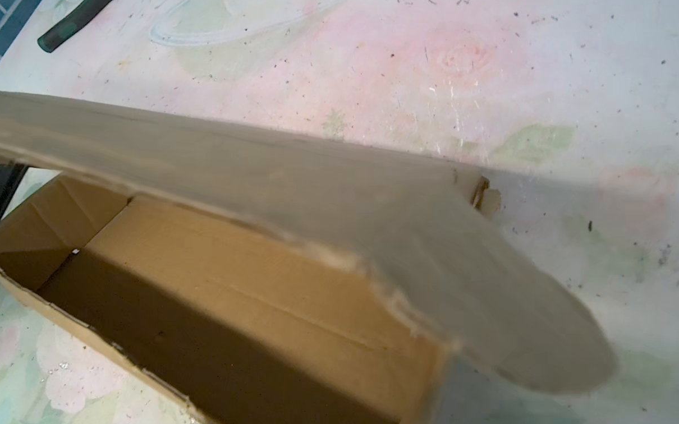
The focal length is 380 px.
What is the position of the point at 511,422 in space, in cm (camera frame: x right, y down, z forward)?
(9.0, 10.6, 20.7)

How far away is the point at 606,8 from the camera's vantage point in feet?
1.034

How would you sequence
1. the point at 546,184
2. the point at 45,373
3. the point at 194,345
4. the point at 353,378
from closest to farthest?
the point at 353,378
the point at 194,345
the point at 546,184
the point at 45,373

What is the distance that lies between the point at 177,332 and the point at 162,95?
10.43 inches

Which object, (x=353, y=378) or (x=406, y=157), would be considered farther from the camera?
(x=406, y=157)

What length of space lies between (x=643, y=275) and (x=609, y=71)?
0.137 metres

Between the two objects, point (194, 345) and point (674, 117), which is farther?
point (674, 117)

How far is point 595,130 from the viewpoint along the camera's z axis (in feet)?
0.897

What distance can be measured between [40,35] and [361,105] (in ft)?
1.778

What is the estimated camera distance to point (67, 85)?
0.466 m

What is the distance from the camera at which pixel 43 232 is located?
0.264 metres

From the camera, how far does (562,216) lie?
25.2 centimetres

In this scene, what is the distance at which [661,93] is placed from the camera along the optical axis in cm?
27.5

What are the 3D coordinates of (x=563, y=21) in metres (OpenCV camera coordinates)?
(0.163, -0.131, 0.319)

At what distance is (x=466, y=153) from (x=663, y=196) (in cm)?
10.9

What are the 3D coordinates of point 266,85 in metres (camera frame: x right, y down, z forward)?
(-0.072, -0.112, 0.370)

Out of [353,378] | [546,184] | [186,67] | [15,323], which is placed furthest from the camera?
[186,67]

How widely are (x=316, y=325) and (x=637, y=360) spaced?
170mm

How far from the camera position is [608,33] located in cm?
30.5

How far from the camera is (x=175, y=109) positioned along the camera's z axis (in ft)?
1.276

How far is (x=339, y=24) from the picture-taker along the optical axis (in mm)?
381

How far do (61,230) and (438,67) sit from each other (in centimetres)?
32.7

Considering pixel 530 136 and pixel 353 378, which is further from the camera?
pixel 530 136
